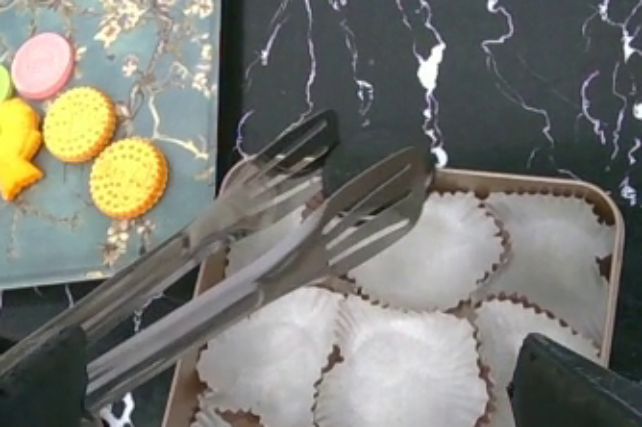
Prompt: Does the right side of the frame lie nearer to the pink cookie than the left side does?
Response: No.

Prompt: Sharing only one half of the picture, right or left, which half would mostly leave out the pink cookie?
Response: Right.

